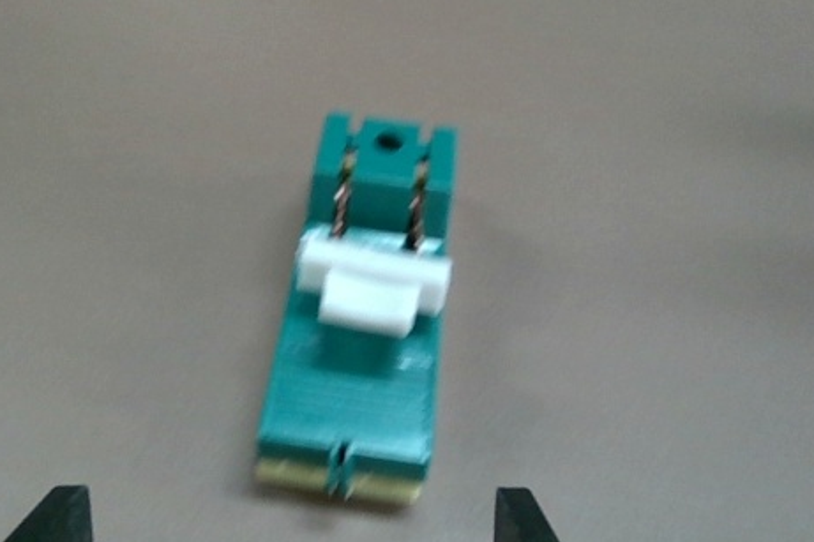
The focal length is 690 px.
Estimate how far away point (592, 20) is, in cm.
33.6
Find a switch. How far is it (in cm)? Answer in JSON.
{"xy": [362, 323], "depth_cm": 16.7}
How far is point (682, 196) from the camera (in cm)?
26.3
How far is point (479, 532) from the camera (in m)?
0.18
